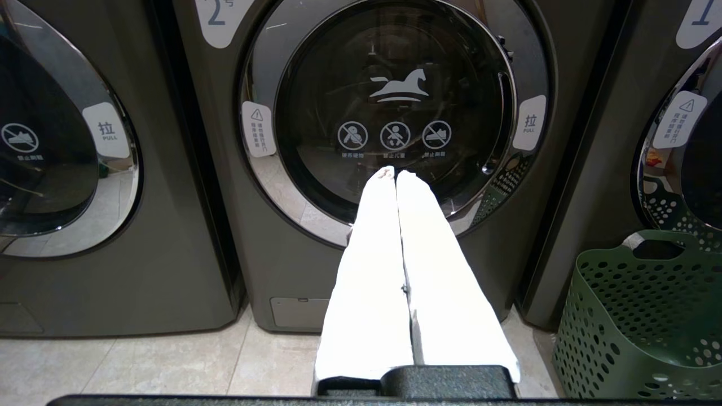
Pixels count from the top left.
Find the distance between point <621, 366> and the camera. 61.2 cm
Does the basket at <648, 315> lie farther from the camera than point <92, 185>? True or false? True
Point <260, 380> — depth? 85.8 cm
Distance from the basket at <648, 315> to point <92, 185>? 121.1 cm
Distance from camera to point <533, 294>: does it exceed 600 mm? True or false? True
